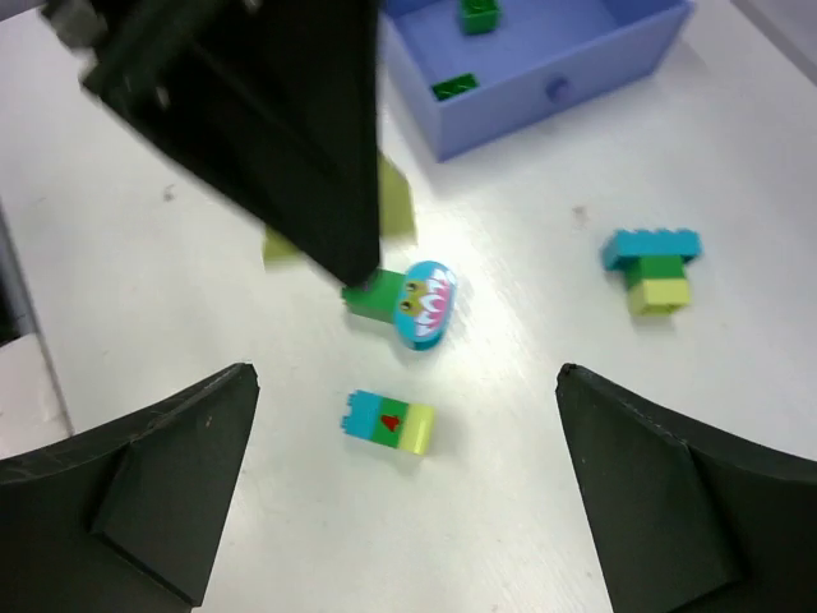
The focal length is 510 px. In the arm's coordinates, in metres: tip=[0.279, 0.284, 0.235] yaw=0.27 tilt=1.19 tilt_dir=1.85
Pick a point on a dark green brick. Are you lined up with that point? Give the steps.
Dark green brick: pixel (389, 408)
Going straight down, the gripper lands at: (414, 431)
Error right in the image ≈ -0.016 m
Error up in the image ≈ 0.017 m
Image right, in the arm's axes = (cos(yaw), sin(yaw)) = (cos(0.27), sin(0.27)) = (0.964, 0.267)
Image up, in the arm's axes = (-sin(yaw), cos(yaw)) = (-0.267, 0.964)
Move = error right * image right + error up * image up = -0.016 * (0.964, 0.267) + 0.017 * (-0.267, 0.964) = (-0.020, 0.012) m
New position = tip + move = (0.279, 0.284) + (-0.020, 0.012) = (0.259, 0.296) m
Length of the move = sqrt((-0.020)^2 + 0.012^2) = 0.023 m
Lined up (within 0.02 m)? 0.023 >= 0.02, so no
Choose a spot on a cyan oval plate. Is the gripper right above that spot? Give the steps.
Cyan oval plate: pixel (424, 307)
Going straight down, the gripper lands at: (414, 431)
Error right in the image ≈ 0.008 m
Error up in the image ≈ 0.089 m
Image right, in the arm's axes = (cos(yaw), sin(yaw)) = (cos(0.27), sin(0.27)) = (0.964, 0.267)
Image up, in the arm's axes = (-sin(yaw), cos(yaw)) = (-0.267, 0.964)
Move = error right * image right + error up * image up = 0.008 * (0.964, 0.267) + 0.089 * (-0.267, 0.964) = (-0.016, 0.088) m
New position = tip + move = (0.279, 0.284) + (-0.016, 0.088) = (0.263, 0.372) m
Length of the move = sqrt((-0.016)^2 + 0.088^2) = 0.089 m
Lined up (within 0.02 m)? 0.089 >= 0.02, so no
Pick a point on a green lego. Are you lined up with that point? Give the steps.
Green lego: pixel (483, 19)
Going straight down, the gripper lands at: (414, 431)
Error right in the image ≈ 0.066 m
Error up in the image ≈ 0.368 m
Image right, in the arm's axes = (cos(yaw), sin(yaw)) = (cos(0.27), sin(0.27)) = (0.964, 0.267)
Image up, in the arm's axes = (-sin(yaw), cos(yaw)) = (-0.267, 0.964)
Move = error right * image right + error up * image up = 0.066 * (0.964, 0.267) + 0.368 * (-0.267, 0.964) = (-0.035, 0.372) m
New position = tip + move = (0.279, 0.284) + (-0.035, 0.372) = (0.244, 0.656) m
Length of the move = sqrt((-0.035)^2 + 0.372^2) = 0.374 m
Lined up (within 0.02 m)? 0.374 >= 0.02, so no
